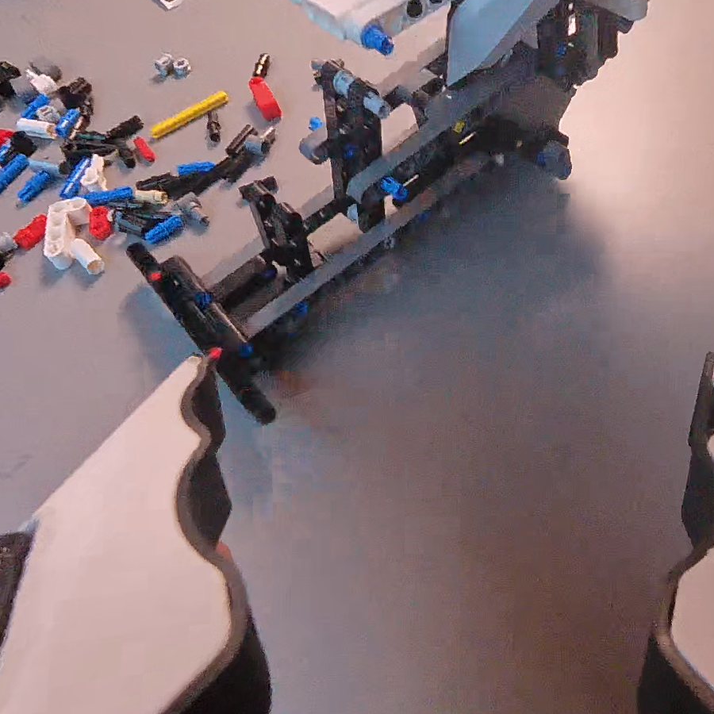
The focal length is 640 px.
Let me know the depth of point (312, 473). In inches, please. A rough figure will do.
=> 8 in.
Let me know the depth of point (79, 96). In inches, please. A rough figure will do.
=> 14 in.
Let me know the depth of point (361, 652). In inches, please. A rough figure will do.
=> 7 in.
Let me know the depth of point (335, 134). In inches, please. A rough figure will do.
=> 9 in.
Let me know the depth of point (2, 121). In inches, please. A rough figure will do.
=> 14 in.
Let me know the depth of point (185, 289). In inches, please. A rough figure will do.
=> 10 in.
